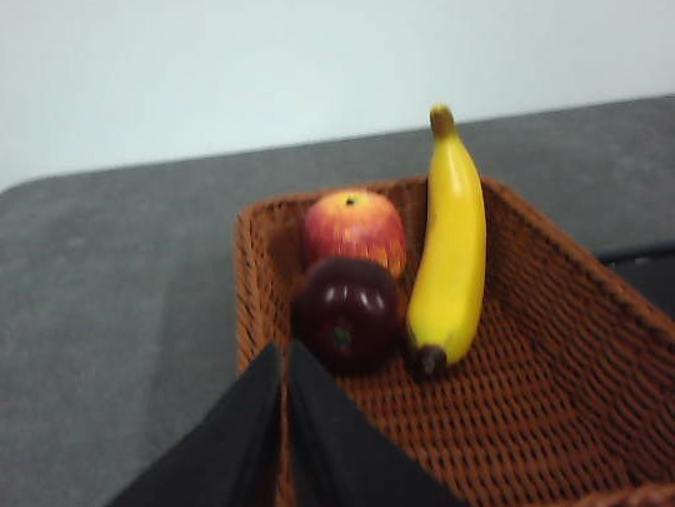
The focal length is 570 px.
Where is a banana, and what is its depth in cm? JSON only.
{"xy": [443, 314], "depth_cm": 30.2}
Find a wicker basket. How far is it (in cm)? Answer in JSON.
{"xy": [551, 422], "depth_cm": 28.1}
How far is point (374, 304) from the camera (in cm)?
30.1
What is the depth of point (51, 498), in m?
0.280
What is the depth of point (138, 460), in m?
0.296
